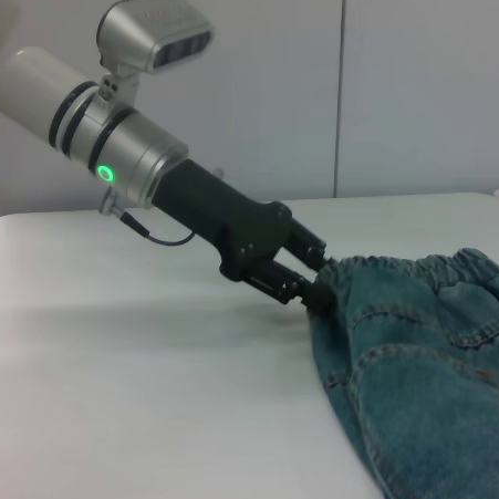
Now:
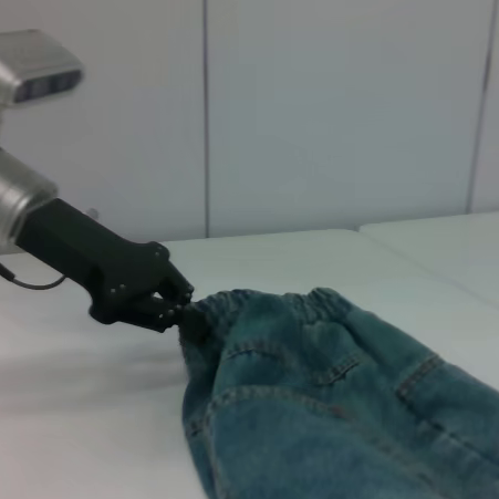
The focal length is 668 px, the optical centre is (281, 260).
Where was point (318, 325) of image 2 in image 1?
[459, 288]
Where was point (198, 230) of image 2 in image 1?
[326, 190]
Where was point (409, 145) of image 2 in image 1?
out of view
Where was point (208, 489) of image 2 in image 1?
[353, 440]
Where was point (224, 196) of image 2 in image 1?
[354, 155]
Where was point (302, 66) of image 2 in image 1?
[445, 20]
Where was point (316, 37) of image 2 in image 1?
out of view
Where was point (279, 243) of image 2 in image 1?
[408, 206]
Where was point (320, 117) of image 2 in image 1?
[459, 75]
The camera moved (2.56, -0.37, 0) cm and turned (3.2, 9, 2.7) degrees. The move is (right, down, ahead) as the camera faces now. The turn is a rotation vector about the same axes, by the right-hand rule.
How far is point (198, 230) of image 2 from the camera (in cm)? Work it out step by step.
In image 1: (326, 190)
Lens distortion: small
With the camera's turn undone = (326, 190) rotated by (-3.2, -9, -2.7) degrees = (218, 228)
Disparity in x = 218 − 198 = 20 px
Pixels from centre = 218 − 281 = -63 px
Depth = (focal length × move right − pixels from centre × move ahead) / disparity = (668 × 2.56 − (-63) × 0) / 20 = (1710.08 − 0) / 20 = 1710.08 / 20 = 85.5 cm
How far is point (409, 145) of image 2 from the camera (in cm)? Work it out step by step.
In image 1: out of view, so can't triangulate
Estimated depth ≈ 89.6 cm
